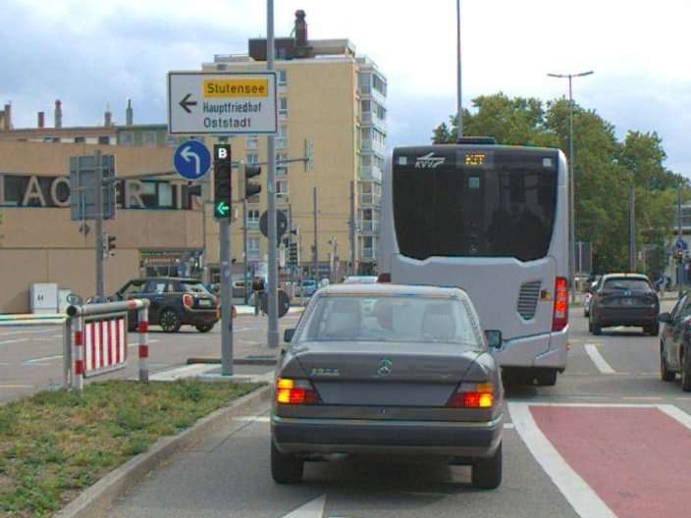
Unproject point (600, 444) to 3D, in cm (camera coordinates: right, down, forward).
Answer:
(237, 165, 1469)

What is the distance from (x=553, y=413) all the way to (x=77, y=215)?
148 feet

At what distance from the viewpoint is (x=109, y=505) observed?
33.5 ft

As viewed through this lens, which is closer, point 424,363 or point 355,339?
point 424,363

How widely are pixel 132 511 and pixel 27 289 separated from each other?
63.8m

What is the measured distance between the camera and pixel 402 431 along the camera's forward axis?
10.4 m

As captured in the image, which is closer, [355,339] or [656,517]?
[656,517]

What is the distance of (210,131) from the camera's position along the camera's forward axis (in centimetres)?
2452

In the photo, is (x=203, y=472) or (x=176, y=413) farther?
(x=176, y=413)

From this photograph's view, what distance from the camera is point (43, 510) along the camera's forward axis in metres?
9.46

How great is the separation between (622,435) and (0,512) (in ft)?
25.6

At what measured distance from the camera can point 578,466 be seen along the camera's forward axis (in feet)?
42.6

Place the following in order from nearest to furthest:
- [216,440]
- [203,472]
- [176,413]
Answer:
[203,472], [216,440], [176,413]

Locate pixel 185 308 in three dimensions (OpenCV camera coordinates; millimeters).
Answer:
(-4311, 1262, 42843)

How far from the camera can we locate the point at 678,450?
14.2 m

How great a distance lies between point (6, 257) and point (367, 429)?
6351 centimetres

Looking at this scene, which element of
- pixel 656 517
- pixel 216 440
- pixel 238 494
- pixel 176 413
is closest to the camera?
pixel 656 517

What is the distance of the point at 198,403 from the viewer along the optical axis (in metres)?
17.5

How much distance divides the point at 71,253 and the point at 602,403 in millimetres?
56647

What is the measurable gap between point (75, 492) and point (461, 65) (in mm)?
43884

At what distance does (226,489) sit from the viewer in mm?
11196

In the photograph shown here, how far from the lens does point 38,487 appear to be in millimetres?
10423

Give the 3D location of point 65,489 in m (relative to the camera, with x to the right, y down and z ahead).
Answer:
(-1.83, 1.44, 10.46)
